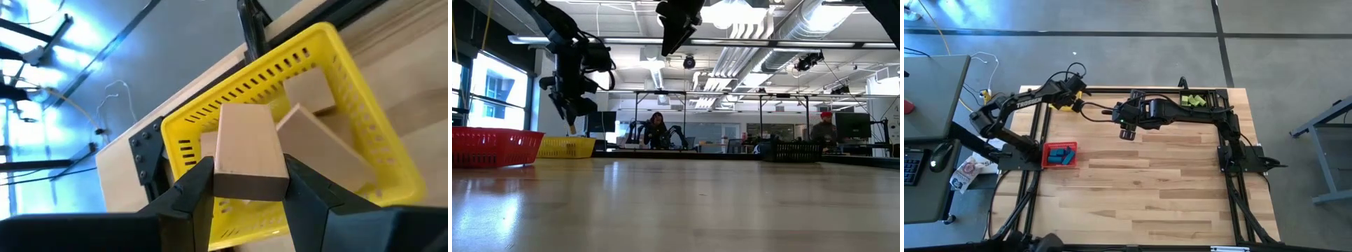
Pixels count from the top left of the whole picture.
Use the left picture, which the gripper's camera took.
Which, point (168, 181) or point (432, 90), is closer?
point (432, 90)

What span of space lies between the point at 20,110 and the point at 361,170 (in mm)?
3481

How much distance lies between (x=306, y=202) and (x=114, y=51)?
205.6cm

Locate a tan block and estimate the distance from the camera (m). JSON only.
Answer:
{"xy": [249, 151], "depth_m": 0.101}

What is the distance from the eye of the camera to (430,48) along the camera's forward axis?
0.499 feet

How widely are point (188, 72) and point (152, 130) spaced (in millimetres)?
1189

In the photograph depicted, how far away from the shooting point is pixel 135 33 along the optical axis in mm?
1679

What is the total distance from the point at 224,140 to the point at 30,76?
3.33 m

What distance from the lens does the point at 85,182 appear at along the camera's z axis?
181.4cm

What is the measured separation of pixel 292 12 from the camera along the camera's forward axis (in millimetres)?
202

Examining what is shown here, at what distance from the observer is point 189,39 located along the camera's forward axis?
4.596 ft

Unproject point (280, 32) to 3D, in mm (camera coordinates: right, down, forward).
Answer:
(49, -86, 203)

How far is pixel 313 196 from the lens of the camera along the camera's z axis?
68 mm

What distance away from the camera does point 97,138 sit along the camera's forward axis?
5.930ft

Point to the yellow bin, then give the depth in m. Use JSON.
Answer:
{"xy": [364, 120], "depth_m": 0.138}

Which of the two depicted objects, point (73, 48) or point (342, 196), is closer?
point (342, 196)

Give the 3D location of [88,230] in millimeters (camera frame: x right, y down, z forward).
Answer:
(-22, 16, 35)

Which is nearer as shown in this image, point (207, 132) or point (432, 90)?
point (432, 90)

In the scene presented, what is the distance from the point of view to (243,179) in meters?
0.09
